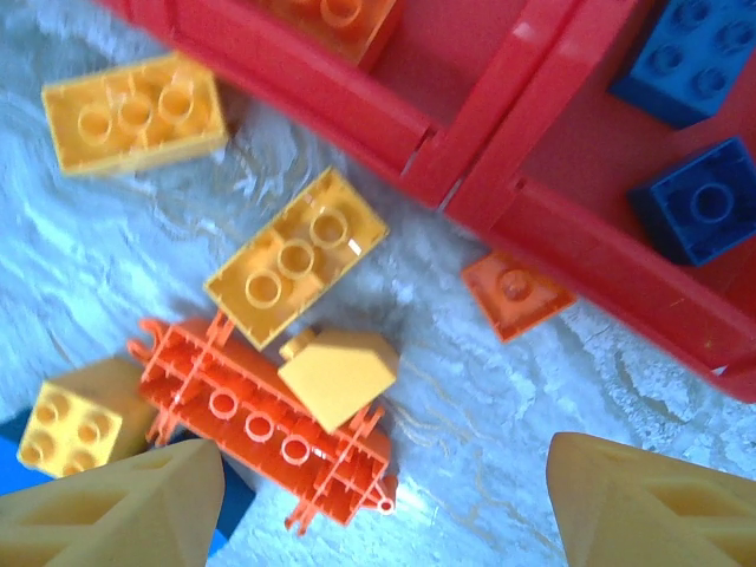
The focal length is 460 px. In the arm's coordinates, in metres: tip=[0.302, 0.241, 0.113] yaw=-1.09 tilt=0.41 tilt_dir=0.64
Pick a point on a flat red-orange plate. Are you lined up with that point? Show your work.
Flat red-orange plate: pixel (266, 437)
Where the gripper would land: (397, 380)
Gap right in the picture ≈ -0.050 m
Gap up in the picture ≈ -0.022 m
Picture right, in the arm's axes = (cos(yaw), sin(yaw)) = (cos(-1.09), sin(-1.09)) = (0.462, -0.887)
Picture up, in the arm's axes = (-sin(yaw), cos(yaw)) = (0.887, 0.462)
Move = gap right × picture right + gap up × picture up = -0.050 × (0.462, -0.887) + (-0.022) × (0.887, 0.462) = (-0.043, 0.034) m
Goal = tip + move = (0.302, 0.241) + (-0.043, 0.034) = (0.259, 0.275) m
Length of the move = √((-0.043)² + 0.034²) = 0.055 m
Lined up (within 0.02 m)? 0.055 ≥ 0.02, so no
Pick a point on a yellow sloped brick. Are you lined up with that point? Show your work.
Yellow sloped brick: pixel (337, 376)
Where the gripper would land: (397, 380)
Gap right in the picture ≈ -0.021 m
Gap up in the picture ≈ 0.003 m
Picture right, in the arm's axes = (cos(yaw), sin(yaw)) = (cos(-1.09), sin(-1.09)) = (0.462, -0.887)
Picture up, in the arm's axes = (-sin(yaw), cos(yaw)) = (0.887, 0.462)
Move = gap right × picture right + gap up × picture up = -0.021 × (0.462, -0.887) + 0.003 × (0.887, 0.462) = (-0.007, 0.020) m
Goal = tip + move = (0.302, 0.241) + (-0.007, 0.020) = (0.295, 0.261) m
Length of the move = √((-0.007)² + 0.020²) = 0.021 m
Lined up (within 0.02 m)? 0.021 ≥ 0.02, so no
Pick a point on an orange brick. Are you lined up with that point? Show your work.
Orange brick: pixel (337, 18)
Where the gripper would land: (397, 380)
Gap right in the picture ≈ -0.018 m
Gap up in the picture ≈ 0.124 m
Picture right, in the arm's axes = (cos(yaw), sin(yaw)) = (cos(-1.09), sin(-1.09)) = (0.462, -0.887)
Picture up, in the arm's axes = (-sin(yaw), cos(yaw)) = (0.887, 0.462)
Move = gap right × picture right + gap up × picture up = -0.018 × (0.462, -0.887) + 0.124 × (0.887, 0.462) = (0.102, 0.073) m
Goal = tip + move = (0.302, 0.241) + (0.102, 0.073) = (0.404, 0.314) m
Length of the move = √(0.102² + 0.073²) = 0.125 m
Lined up (within 0.02 m)? 0.125 ≥ 0.02, so no
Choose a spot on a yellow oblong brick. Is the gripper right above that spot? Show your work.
Yellow oblong brick: pixel (295, 274)
Where the gripper would land: (397, 380)
Gap right in the picture ≈ -0.036 m
Gap up in the picture ≈ 0.038 m
Picture right, in the arm's axes = (cos(yaw), sin(yaw)) = (cos(-1.09), sin(-1.09)) = (0.462, -0.887)
Picture up, in the arm's axes = (-sin(yaw), cos(yaw)) = (0.887, 0.462)
Move = gap right × picture right + gap up × picture up = -0.036 × (0.462, -0.887) + 0.038 × (0.887, 0.462) = (0.017, 0.049) m
Goal = tip + move = (0.302, 0.241) + (0.017, 0.049) = (0.319, 0.290) m
Length of the move = √(0.017² + 0.049²) = 0.052 m
Lined up (within 0.02 m)? 0.052 ≥ 0.02, so no
